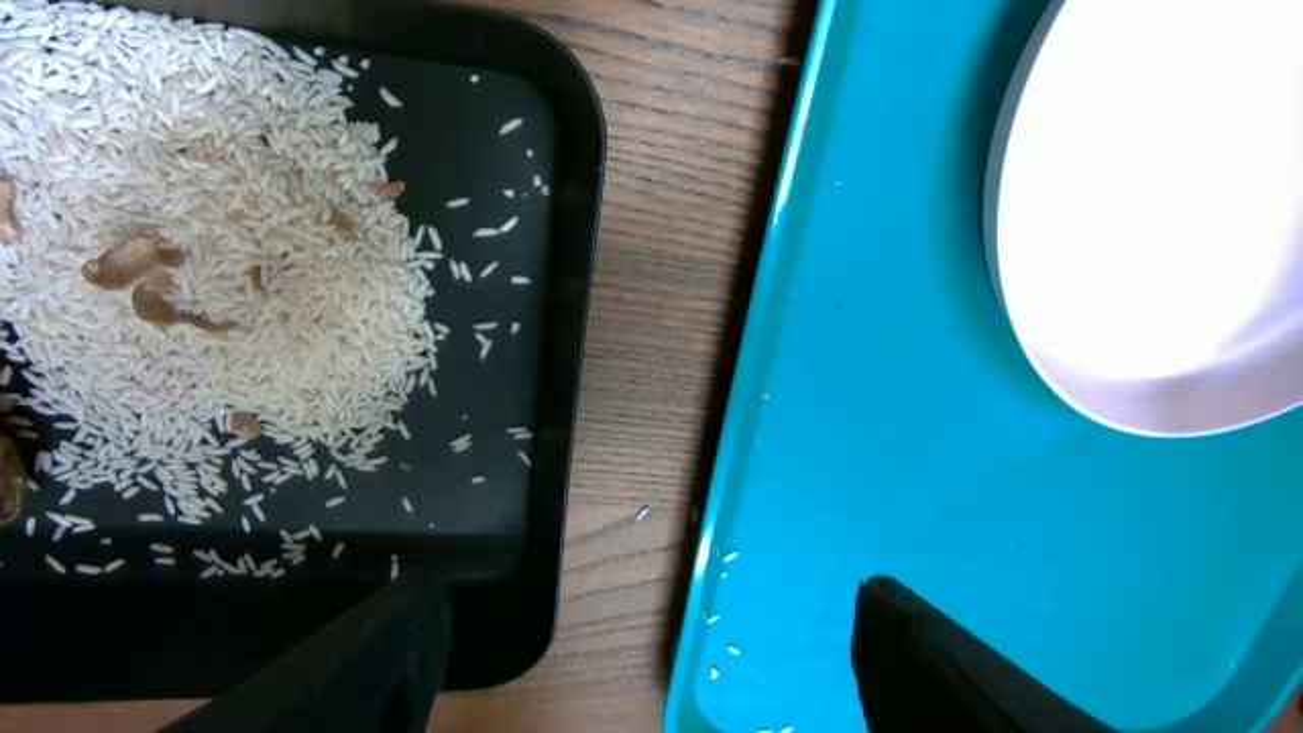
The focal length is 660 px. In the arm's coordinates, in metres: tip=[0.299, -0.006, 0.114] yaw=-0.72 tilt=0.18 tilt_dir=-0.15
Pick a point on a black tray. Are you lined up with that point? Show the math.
Black tray: at (133, 634)
Spot straight below the gripper: (592, 340)
Offset right in the picture ≈ -0.144 m
Offset up in the picture ≈ -0.084 m
Picture right, in the arm's axes = (cos(yaw), sin(yaw)) = (cos(-0.72), sin(-0.72)) = (0.752, -0.659)
Picture up, in the arm's axes = (-sin(yaw), cos(yaw)) = (0.659, 0.752)
Move = offset right × picture right + offset up × picture up = -0.144 × (0.752, -0.659) + (-0.084) × (0.659, 0.752) = (-0.164, 0.032) m
New position = tip + move = (0.299, -0.006) + (-0.164, 0.032) = (0.135, 0.026) m
Distance to move = √((-0.164)² + 0.032²) = 0.167 m
Lined up (within 0.02 m)? 0.167 ≥ 0.02, so no
